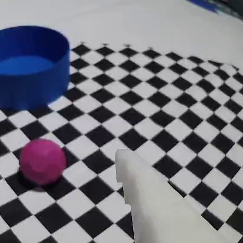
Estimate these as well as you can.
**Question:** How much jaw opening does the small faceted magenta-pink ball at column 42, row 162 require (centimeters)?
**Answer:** Approximately 3.2 centimeters.

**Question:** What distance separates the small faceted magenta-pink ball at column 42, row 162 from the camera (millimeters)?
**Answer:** Approximately 220 millimeters.

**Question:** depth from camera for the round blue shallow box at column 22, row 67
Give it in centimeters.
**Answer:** Approximately 36.0 centimeters.

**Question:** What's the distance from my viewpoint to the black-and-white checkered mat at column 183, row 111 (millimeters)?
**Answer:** Approximately 310 millimeters.

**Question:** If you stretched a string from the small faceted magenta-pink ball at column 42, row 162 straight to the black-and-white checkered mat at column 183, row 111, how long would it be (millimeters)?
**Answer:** Approximately 156 millimeters.

